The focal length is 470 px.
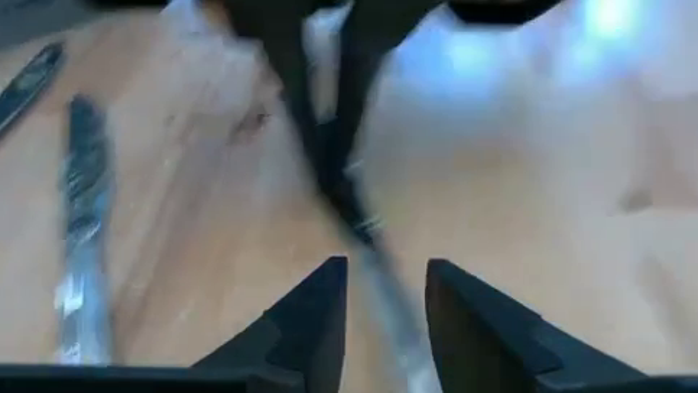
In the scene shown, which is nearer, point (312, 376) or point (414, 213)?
point (312, 376)

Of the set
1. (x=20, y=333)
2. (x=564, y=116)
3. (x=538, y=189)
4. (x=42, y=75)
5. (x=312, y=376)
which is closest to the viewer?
(x=312, y=376)

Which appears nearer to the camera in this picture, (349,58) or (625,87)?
(349,58)

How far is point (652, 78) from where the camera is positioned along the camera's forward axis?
0.756ft

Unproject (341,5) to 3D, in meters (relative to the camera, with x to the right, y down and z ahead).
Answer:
(-0.003, -0.076, 0.187)

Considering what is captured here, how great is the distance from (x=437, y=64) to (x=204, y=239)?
6.26 inches

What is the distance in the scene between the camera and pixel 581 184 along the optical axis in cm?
18.1

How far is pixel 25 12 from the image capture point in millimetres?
308

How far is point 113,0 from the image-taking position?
0.166 metres

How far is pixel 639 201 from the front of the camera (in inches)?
6.82

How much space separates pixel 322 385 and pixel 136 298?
0.358 ft

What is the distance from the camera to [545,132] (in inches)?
8.10

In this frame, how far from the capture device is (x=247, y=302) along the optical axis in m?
0.154

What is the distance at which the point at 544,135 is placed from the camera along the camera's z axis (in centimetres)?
20.4

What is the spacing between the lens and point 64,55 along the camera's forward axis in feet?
0.999

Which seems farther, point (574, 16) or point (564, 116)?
point (574, 16)

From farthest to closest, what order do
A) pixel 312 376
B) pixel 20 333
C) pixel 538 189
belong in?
1. pixel 538 189
2. pixel 20 333
3. pixel 312 376

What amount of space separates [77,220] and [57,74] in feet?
0.488

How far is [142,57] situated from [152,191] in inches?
5.41

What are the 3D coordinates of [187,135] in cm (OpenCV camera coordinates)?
(-7.8, -3.0, 22.6)

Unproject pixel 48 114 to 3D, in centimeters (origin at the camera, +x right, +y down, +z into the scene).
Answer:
(-16.4, -4.4, 25.1)

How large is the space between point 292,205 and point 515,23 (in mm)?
132

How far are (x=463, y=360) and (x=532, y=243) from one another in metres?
0.094
